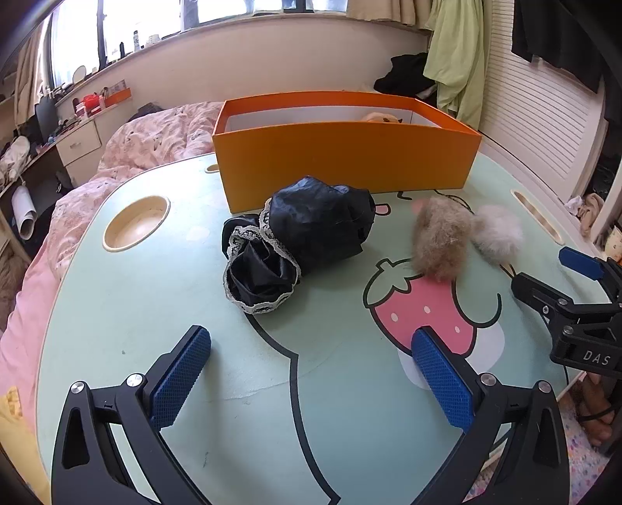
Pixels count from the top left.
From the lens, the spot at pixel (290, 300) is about 13.0cm away.
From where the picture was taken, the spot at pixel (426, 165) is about 18.0cm away.
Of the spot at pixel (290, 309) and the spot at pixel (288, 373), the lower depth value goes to the spot at pixel (288, 373).
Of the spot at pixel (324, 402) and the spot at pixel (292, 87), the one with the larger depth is the spot at pixel (292, 87).
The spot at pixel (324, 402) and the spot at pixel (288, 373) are 2.2cm apart.
